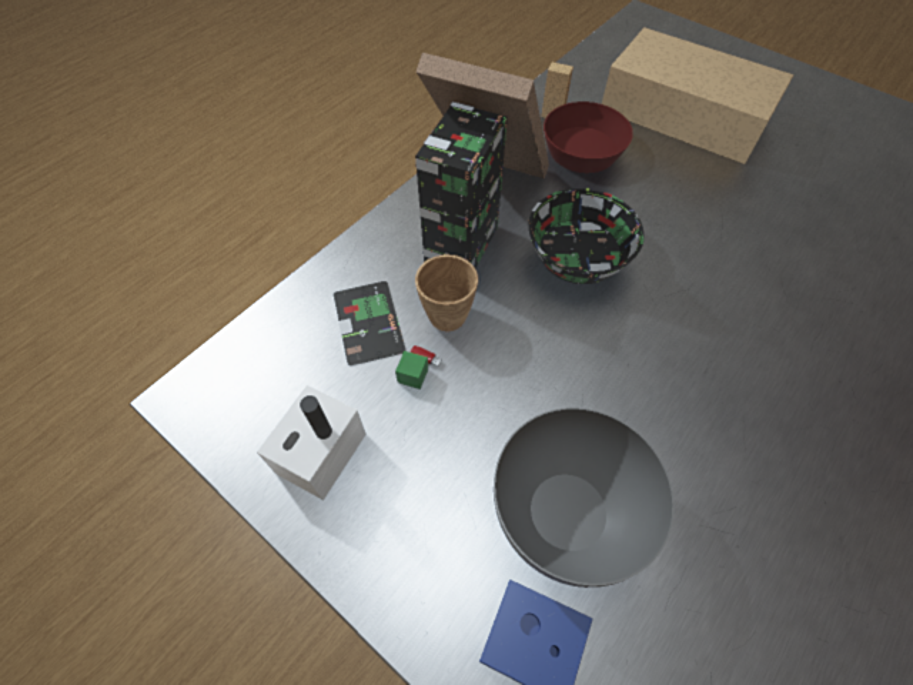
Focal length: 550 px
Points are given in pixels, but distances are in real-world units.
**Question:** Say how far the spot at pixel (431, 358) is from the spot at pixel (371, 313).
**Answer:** 3.2 inches

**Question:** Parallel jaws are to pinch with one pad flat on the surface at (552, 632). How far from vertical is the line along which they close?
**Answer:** 0°

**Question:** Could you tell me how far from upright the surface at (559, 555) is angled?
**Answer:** 52°

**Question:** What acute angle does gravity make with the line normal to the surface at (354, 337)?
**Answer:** 0°

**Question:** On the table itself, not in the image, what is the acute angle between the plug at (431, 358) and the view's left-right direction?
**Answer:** 29°

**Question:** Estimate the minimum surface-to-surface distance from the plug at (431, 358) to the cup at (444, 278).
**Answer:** 1.0 inches

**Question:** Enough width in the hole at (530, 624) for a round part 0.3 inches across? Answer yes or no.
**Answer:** yes

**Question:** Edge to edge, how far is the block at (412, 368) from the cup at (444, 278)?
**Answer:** 1.4 inches

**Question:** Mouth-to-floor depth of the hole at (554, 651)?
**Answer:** 0.5 inches

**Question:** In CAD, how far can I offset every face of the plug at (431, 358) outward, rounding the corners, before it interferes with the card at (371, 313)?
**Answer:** 0.2 inches

